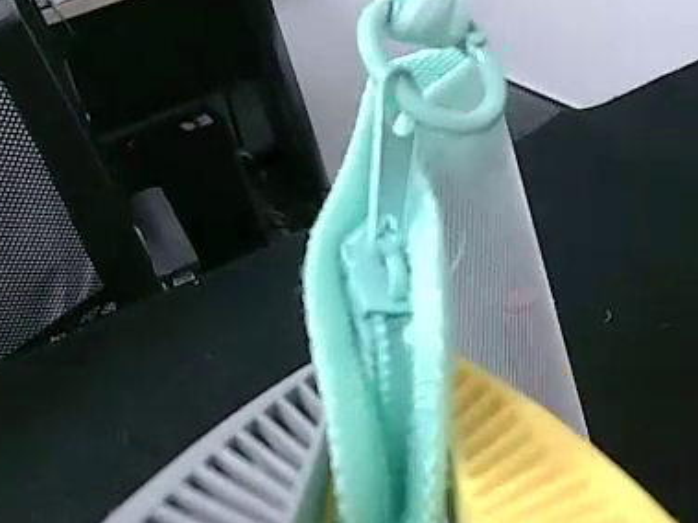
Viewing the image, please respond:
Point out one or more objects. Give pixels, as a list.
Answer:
- teal ring (441, 91)
- dark desk (207, 118)

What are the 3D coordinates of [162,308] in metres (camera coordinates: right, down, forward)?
(-0.117, 0.029, 0.548)

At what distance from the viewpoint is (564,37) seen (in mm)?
1340

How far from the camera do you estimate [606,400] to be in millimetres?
382

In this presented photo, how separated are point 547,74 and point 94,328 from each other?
1.087 meters

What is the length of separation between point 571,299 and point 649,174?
135mm

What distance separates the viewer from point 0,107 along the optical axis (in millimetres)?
590

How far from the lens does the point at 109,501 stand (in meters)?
0.419

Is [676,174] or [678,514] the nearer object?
[678,514]

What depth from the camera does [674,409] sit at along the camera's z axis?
0.366 metres

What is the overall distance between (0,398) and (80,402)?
5.7 centimetres

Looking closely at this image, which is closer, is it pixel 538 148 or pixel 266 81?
pixel 538 148

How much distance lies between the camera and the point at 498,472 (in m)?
0.108

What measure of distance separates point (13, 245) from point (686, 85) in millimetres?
514

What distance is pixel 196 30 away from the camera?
1.659 m

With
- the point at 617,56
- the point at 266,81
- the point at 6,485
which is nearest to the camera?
the point at 6,485

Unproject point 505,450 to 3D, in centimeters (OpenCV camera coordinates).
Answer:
(2.1, 2.5, 11.1)

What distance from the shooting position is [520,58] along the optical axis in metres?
1.500
